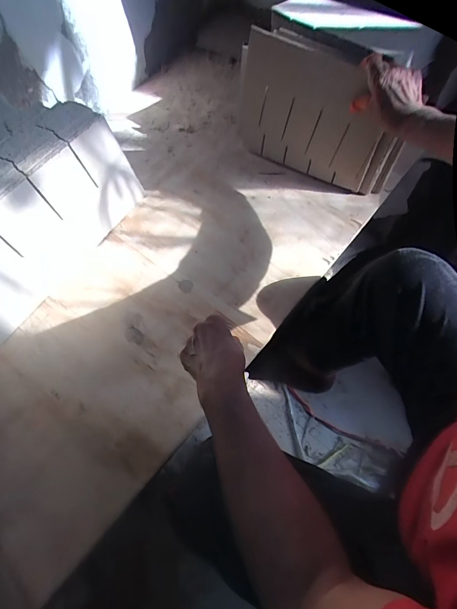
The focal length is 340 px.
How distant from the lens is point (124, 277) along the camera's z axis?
24.99 inches

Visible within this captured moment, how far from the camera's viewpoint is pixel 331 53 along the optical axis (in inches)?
22.13

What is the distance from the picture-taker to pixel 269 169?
737 millimetres

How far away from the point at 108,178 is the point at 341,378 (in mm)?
700

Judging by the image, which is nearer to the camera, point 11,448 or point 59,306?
point 11,448

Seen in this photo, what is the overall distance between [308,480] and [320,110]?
24.31 inches

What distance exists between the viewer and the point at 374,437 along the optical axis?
2.537 feet

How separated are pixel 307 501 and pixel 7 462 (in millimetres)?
428

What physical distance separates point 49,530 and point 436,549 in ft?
1.432

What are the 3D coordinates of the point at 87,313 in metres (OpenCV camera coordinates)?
(-0.249, 0.016, 0.596)

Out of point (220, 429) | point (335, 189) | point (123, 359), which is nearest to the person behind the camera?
point (220, 429)

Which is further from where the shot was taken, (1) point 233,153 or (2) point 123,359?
(1) point 233,153

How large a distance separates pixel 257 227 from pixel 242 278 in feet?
0.392

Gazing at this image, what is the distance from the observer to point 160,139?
84.4 centimetres

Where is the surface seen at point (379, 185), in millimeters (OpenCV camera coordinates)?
(301, -236, 667)

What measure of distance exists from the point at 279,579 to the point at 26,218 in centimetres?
59.1

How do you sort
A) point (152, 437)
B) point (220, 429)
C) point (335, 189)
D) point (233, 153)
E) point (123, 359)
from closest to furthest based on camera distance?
1. point (220, 429)
2. point (152, 437)
3. point (123, 359)
4. point (335, 189)
5. point (233, 153)

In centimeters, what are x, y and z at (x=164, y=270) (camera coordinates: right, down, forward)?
(-11.9, -6.3, 63.0)

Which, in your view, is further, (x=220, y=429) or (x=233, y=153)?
(x=233, y=153)

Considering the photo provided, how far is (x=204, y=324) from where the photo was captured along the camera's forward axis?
0.410m

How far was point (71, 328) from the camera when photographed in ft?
1.913

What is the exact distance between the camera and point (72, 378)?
0.537 metres

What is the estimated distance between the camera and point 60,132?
0.594 m
